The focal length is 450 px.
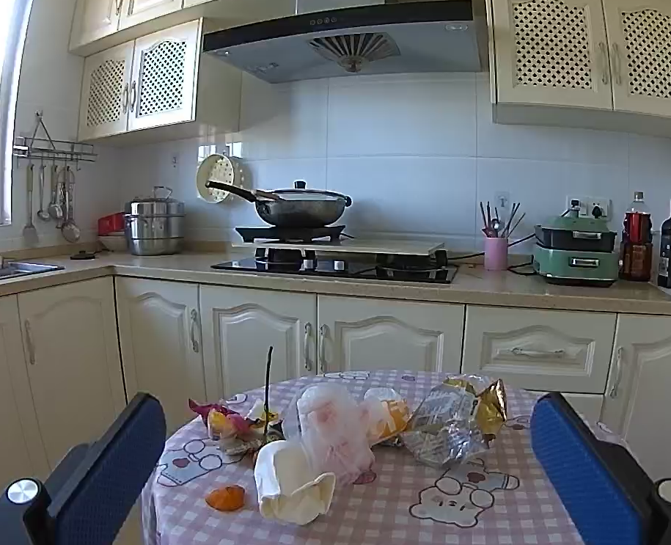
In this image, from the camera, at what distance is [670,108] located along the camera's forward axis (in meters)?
1.078

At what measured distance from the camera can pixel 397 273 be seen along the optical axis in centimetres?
138.0

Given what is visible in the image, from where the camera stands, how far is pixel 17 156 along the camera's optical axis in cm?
160.0

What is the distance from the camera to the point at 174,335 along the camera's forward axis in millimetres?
1489

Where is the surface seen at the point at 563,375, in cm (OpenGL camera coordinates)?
(60.3, -27.4, -107.2)

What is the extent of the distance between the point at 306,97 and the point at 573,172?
1.134 meters

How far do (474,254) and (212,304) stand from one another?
97.1cm

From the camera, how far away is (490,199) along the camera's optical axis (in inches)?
64.02

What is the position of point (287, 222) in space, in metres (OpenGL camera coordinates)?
(-0.165, 0.170, -1.532)

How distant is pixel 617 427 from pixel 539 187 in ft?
3.021

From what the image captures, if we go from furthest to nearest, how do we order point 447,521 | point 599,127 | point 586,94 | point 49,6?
point 49,6 → point 599,127 → point 586,94 → point 447,521

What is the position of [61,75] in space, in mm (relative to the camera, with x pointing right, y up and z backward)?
(-1340, 953, -1759)

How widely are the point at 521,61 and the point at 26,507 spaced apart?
1.514 m

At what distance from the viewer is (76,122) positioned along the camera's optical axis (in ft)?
6.215

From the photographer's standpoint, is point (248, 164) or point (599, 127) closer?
point (599, 127)

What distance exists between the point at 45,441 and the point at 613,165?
227.5 cm

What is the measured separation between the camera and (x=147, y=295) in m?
1.509

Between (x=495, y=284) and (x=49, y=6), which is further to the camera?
(x=49, y=6)

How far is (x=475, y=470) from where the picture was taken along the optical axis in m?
0.465

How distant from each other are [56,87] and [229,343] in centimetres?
153.2

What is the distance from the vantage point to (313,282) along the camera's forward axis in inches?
50.16

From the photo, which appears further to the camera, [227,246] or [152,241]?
[227,246]

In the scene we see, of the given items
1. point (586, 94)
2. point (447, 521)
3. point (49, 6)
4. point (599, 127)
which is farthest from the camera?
point (49, 6)
